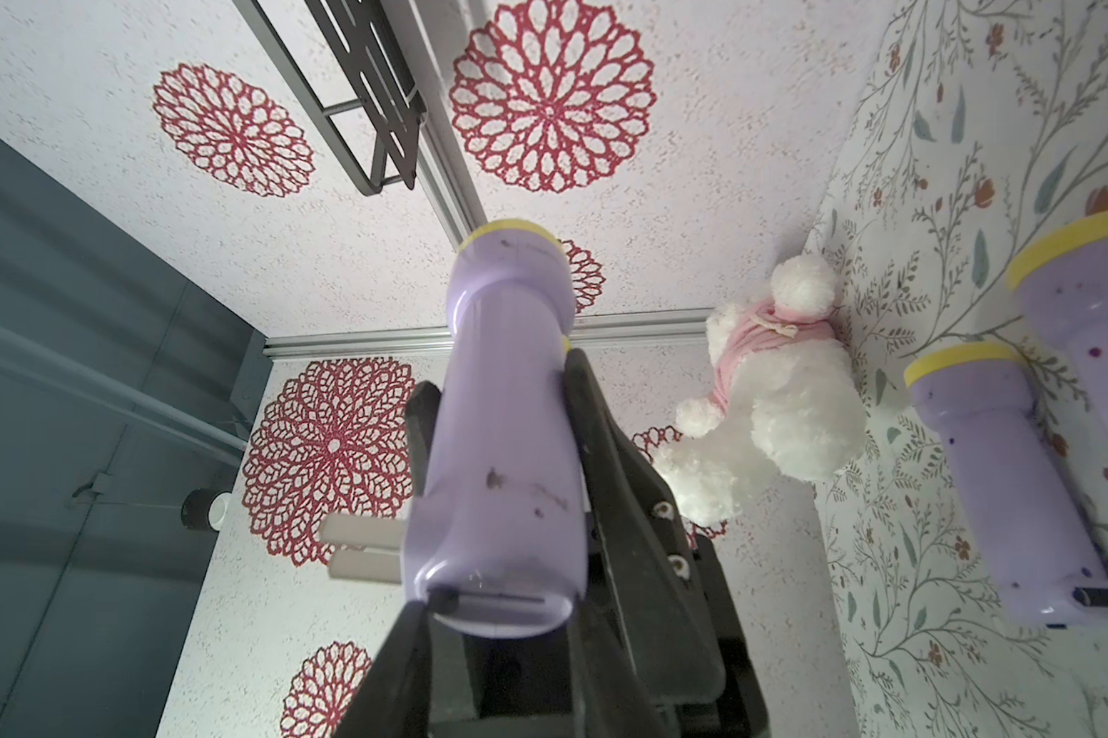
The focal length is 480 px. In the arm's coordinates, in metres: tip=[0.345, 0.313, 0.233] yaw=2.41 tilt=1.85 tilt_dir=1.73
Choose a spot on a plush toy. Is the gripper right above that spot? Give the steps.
Plush toy: at (779, 416)
Where the gripper would land: (510, 633)
Offset right in the picture ~ 0.310 m
Offset up in the picture ~ -0.063 m, ignoring height (the point only appears above the landing spot because of the viewpoint)
Picture right, in the arm's axes = (cos(yaw), sin(yaw)) = (cos(2.41), sin(2.41)) = (-0.744, 0.668)
Picture up, in the arm's axes = (-sin(yaw), cos(yaw)) = (-0.668, -0.744)
Move = offset right * picture right + offset up * picture up = 0.310 * (-0.744, 0.668) + (-0.063) * (-0.668, -0.744) = (-0.189, 0.254) m
Goal = tip + move = (0.345, 0.313) + (-0.189, 0.254) = (0.156, 0.567) m
Length of the move = sqrt((-0.189)**2 + 0.254**2) = 0.317 m
Lined up (within 0.02 m)? 0.317 >= 0.02, so no
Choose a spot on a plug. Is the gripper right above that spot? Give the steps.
Plug: at (497, 597)
Where the gripper would land: (510, 633)
Offset right in the picture ~ -0.010 m
Offset up in the picture ~ -0.009 m, ignoring height (the point only appears above the landing spot because of the viewpoint)
Picture right, in the arm's axes = (cos(yaw), sin(yaw)) = (cos(2.41), sin(2.41)) = (-0.744, 0.668)
Picture up, in the arm's axes = (-sin(yaw), cos(yaw)) = (-0.668, -0.744)
Move = offset right * picture right + offset up * picture up = -0.010 * (-0.744, 0.668) + (-0.009) * (-0.668, -0.744) = (0.013, 0.000) m
Goal = tip + move = (0.345, 0.313) + (0.013, 0.000) = (0.358, 0.313) m
Length of the move = sqrt(0.013**2 + 0.000**2) = 0.013 m
Lined up (within 0.02 m)? 0.013 < 0.02, so yes
